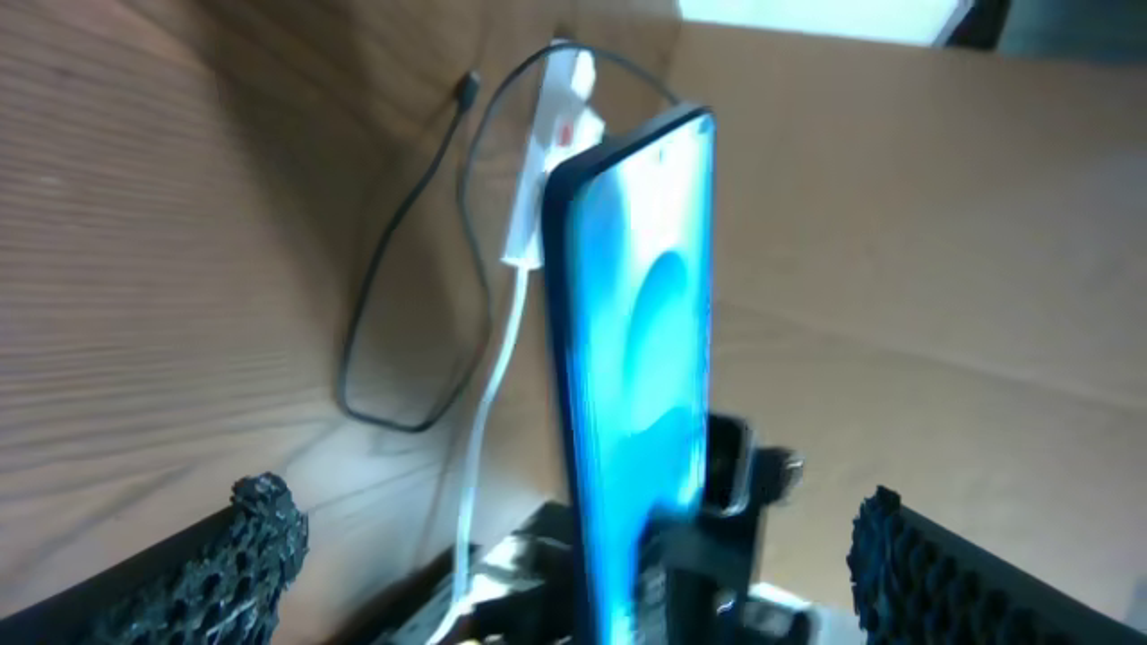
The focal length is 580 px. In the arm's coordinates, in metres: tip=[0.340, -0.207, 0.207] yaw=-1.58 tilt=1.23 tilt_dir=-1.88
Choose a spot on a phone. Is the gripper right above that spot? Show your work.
Phone: at (628, 197)
Spot straight below the gripper: left of the image
Offset right in the image ~ 0.054 m
Offset up in the image ~ 0.030 m
Image right, in the arm's axes = (cos(yaw), sin(yaw)) = (cos(-1.58), sin(-1.58)) = (-0.009, -1.000)
Image up, in the arm's axes = (-sin(yaw), cos(yaw)) = (1.000, -0.009)
Move = offset right * image right + offset up * image up = 0.054 * (-0.009, -1.000) + 0.030 * (1.000, -0.009) = (0.030, -0.054) m
New position = tip + move = (0.340, -0.207) + (0.030, -0.054) = (0.370, -0.261) m
Length of the move = sqrt(0.030**2 + (-0.054)**2) = 0.062 m
Lined up (within 0.02 m)? 0.062 >= 0.02, so no
